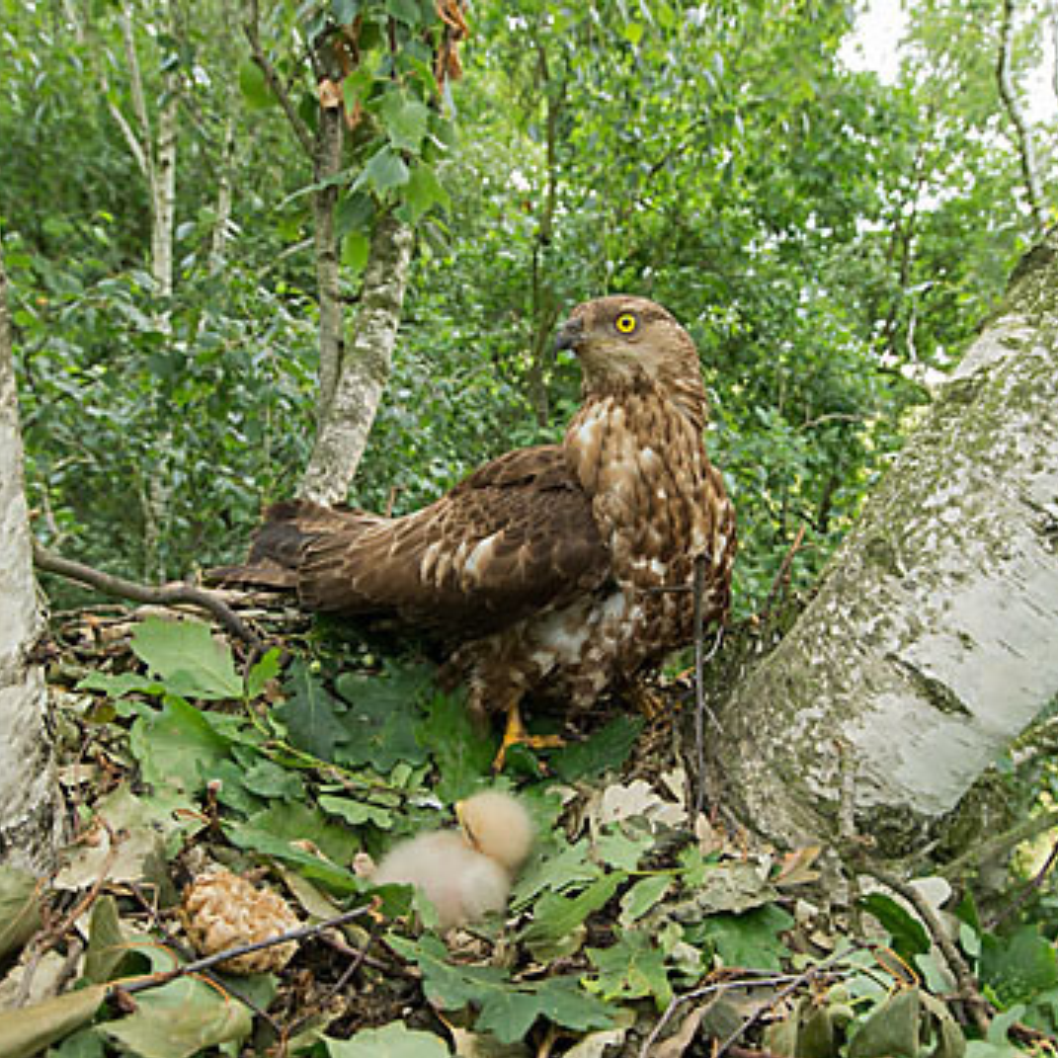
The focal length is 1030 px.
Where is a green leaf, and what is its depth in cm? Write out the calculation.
Position in the image: (502, 994)
Edge pixels: (389, 943), (609, 1026)
Apparent size = sqrt((609 - 389)^2 + (1026 - 943)^2) = 235 px
Actual size ≈ 11.2 cm
Depth = focal length * actual size / apparent size = 1030 * 11.2 / 235 = 49.1 cm
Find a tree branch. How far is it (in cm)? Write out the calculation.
Position in the image: (146, 591)
Edge pixels: (34, 555), (259, 635)
Apparent size = sqrt((259 - 34)^2 + (635 - 555)^2) = 239 px
Actual size ≈ 15.1 cm
Depth = focal length * actual size / apparent size = 1030 * 15.1 / 239 = 65.1 cm
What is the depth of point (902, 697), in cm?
61.7
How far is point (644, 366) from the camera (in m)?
0.925
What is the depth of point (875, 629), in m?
0.633
